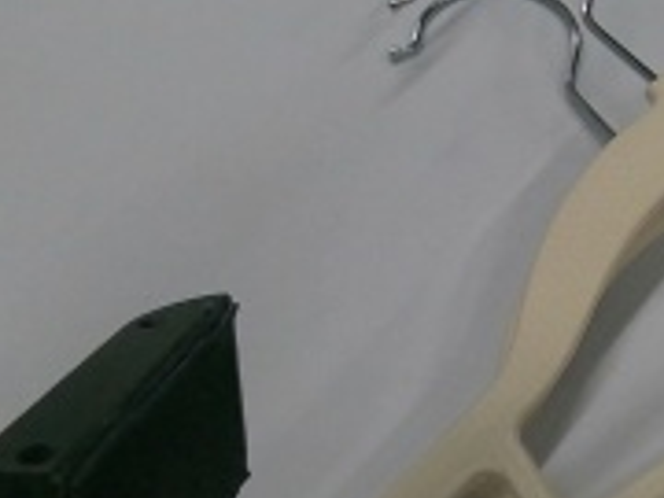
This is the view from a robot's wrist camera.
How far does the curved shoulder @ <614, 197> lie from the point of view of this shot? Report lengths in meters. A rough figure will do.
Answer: Roughly 0.17m.
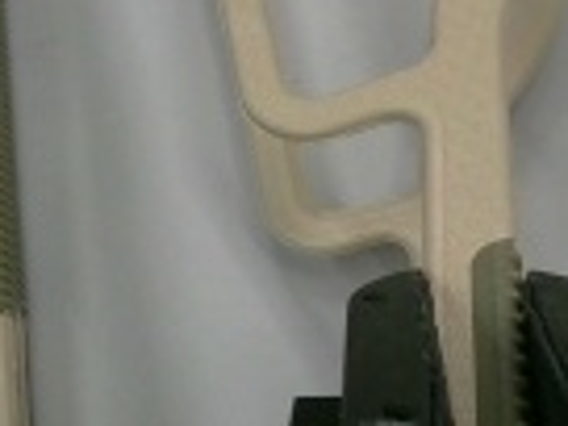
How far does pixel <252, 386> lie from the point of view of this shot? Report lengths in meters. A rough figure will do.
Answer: Roughly 0.15m.
